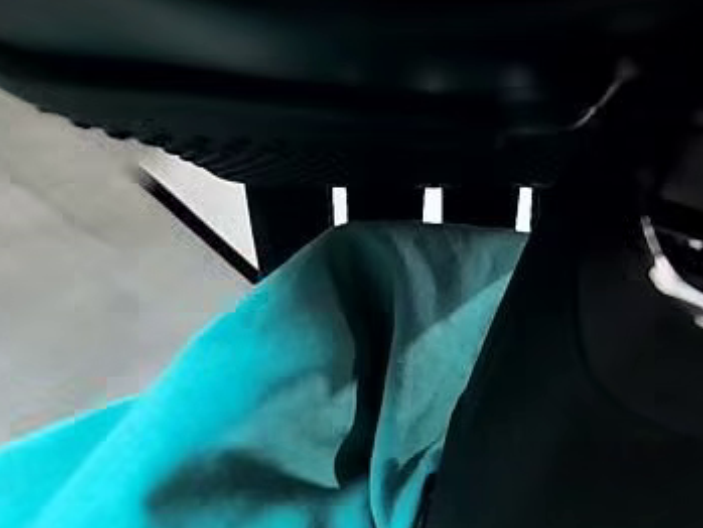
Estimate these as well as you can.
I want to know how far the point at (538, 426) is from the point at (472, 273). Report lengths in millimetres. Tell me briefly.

Looks like 36 millimeters.

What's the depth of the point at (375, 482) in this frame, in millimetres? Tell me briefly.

It's roughly 85 millimeters from the lens.

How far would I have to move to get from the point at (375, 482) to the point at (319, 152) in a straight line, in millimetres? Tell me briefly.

They're about 46 millimeters apart.

